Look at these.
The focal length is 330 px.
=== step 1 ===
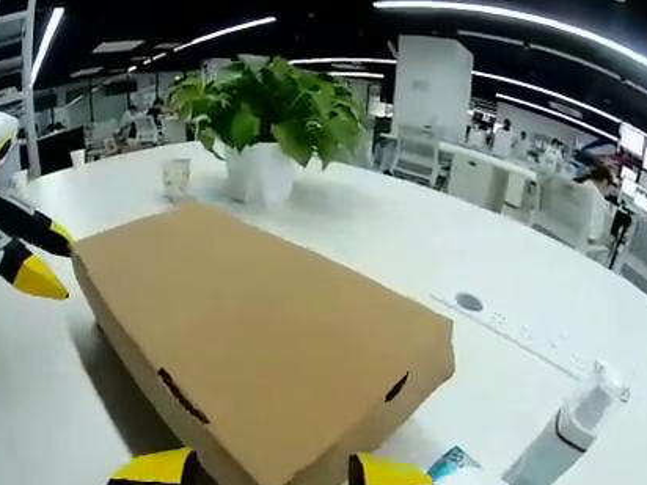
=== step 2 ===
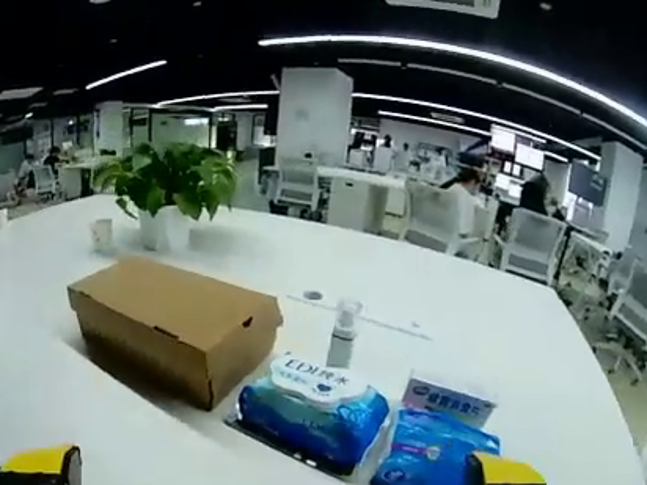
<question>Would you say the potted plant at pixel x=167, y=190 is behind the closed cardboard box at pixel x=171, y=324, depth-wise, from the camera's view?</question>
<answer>Yes.</answer>
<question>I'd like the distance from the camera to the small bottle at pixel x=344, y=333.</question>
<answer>Roughly 38.7 centimeters.</answer>
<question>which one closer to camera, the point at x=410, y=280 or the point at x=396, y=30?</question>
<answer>The point at x=410, y=280.</answer>
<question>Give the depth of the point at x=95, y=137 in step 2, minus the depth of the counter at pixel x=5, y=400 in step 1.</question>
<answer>504.3 centimeters.</answer>
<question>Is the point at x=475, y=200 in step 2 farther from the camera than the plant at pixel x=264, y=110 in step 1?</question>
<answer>Yes.</answer>
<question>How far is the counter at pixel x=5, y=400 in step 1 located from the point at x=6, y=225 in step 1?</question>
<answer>Roughly 16.3 centimeters.</answer>
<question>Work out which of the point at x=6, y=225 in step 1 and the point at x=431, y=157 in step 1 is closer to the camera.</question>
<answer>The point at x=6, y=225 in step 1.</answer>
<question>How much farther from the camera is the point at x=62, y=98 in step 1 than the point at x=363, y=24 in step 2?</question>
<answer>84.0 centimeters.</answer>
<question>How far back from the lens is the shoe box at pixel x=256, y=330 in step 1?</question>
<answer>Roughly 16.2 centimeters.</answer>
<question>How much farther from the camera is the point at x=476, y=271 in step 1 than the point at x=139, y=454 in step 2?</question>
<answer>23.8 centimeters.</answer>
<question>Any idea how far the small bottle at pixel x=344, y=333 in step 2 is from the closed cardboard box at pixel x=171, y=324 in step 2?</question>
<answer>Roughly 20.6 centimeters.</answer>
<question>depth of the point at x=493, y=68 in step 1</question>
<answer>Roughly 510.4 centimeters.</answer>
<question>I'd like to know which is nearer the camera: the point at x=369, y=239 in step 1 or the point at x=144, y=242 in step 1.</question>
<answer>The point at x=144, y=242 in step 1.</answer>
